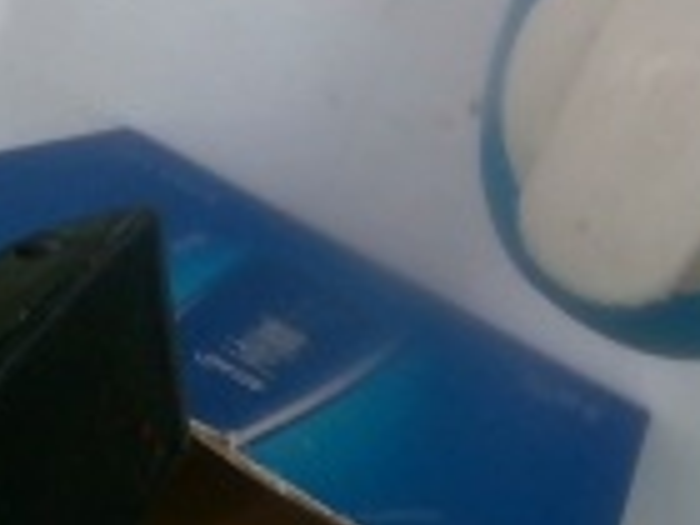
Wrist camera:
Of the spot at (62, 187) and the spot at (322, 442), which sits deeper in the scene?
a. the spot at (322, 442) b. the spot at (62, 187)
b. the spot at (62, 187)
Can you see whether the spot at (92, 302) or the spot at (467, 197) is farther from the camera?
a. the spot at (92, 302) b. the spot at (467, 197)
b. the spot at (467, 197)
Depth order question: does the spot at (252, 347) come after the spot at (442, 132) going away from the camera?
a. No b. Yes
a. No
What depth does the camera see the spot at (47, 12) at?
a. 12.9 inches b. 18.6 inches
b. 18.6 inches
